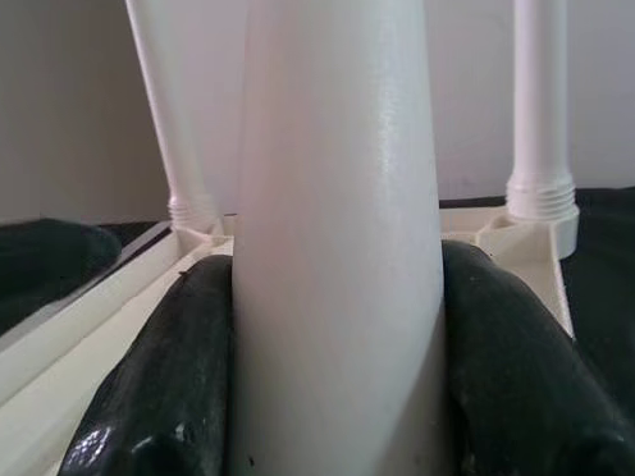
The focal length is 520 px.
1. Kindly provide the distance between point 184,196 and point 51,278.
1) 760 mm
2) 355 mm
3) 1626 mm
2)
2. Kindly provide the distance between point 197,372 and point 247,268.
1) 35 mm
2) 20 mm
2)
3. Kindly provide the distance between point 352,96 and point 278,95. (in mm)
11 mm.
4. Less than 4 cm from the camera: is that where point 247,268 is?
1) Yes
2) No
2)
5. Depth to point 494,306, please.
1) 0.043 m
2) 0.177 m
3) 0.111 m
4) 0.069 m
4)
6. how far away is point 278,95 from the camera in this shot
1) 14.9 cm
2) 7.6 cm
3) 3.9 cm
2)
